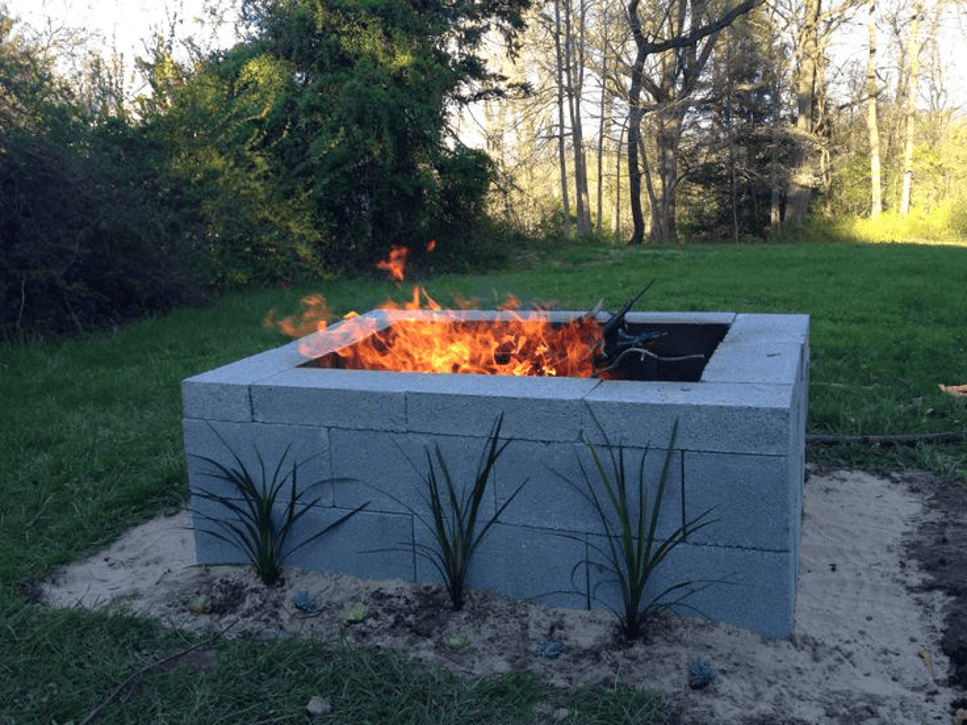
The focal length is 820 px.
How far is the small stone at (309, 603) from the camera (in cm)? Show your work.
Edges: (294, 592), (319, 613)
True size: about 11.9 cm
Size in the image = sqrt((319 - 294)^2 + (613 - 592)^2) = 33 px
Depth = focal length * true size / size in the image = 820 * 11.9 / 33 = 295.7 cm
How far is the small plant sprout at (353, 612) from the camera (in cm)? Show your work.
Edges: (342, 621), (368, 607)
True size: about 10.8 cm
Size in the image = sqrt((368 - 342)^2 + (621 - 607)^2) = 30 px
Depth = focal length * true size / size in the image = 820 * 10.8 / 30 = 295.2 cm
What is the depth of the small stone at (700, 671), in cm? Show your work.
Edges: (700, 657), (700, 689)
True size: about 9.9 cm
Size in the image = 689 - 657 = 32 px
Depth = focal length * true size / size in the image = 820 * 9.9 / 32 = 253.7 cm
